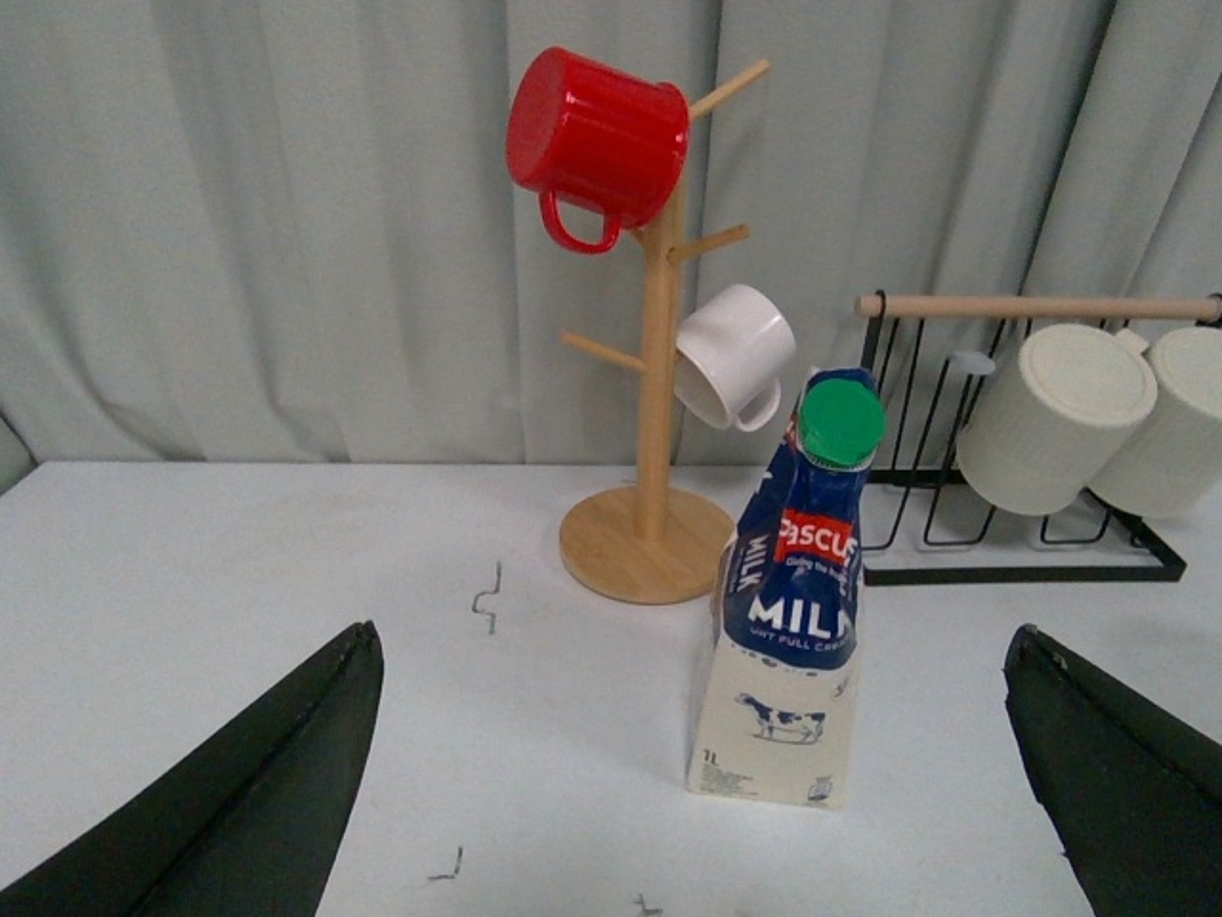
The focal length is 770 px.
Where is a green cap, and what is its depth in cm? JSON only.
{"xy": [842, 419], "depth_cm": 26.8}
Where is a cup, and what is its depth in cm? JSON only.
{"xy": [596, 138], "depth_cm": 35.3}
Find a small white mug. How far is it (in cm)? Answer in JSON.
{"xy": [1058, 411], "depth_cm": 41.3}
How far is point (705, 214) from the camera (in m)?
0.494
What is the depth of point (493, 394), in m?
0.584
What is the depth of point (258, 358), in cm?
55.6
